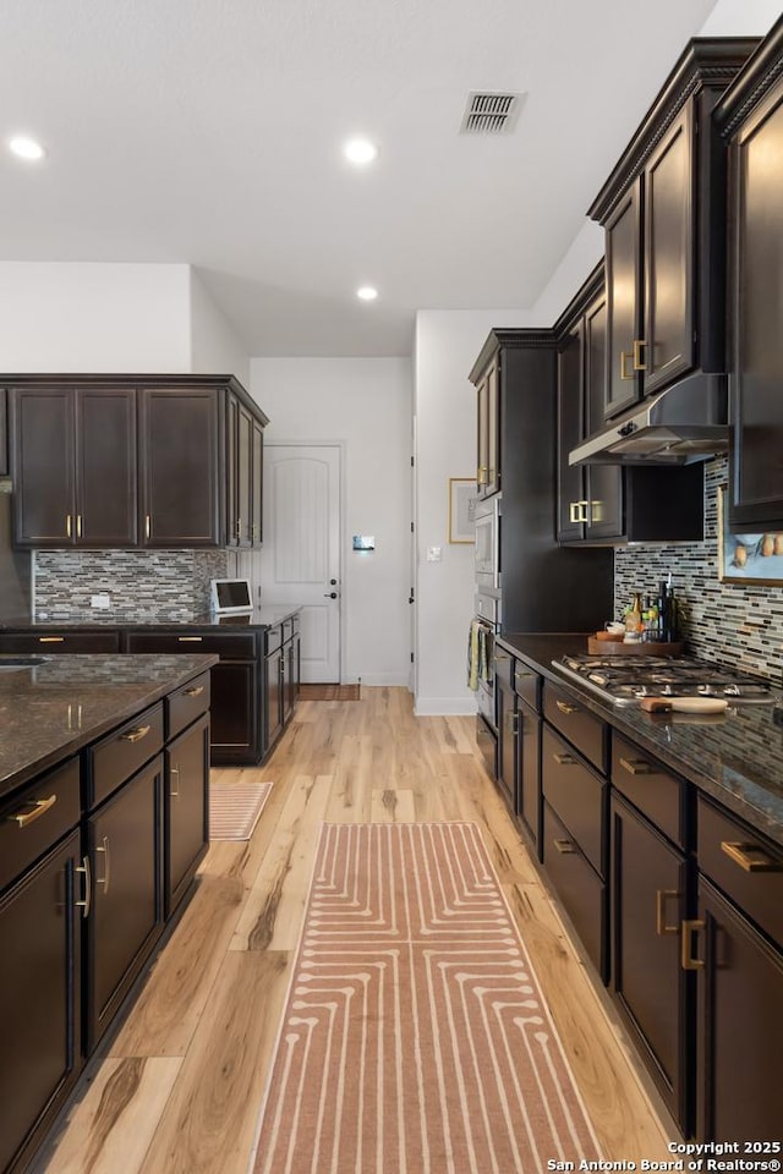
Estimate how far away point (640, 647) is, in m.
2.863
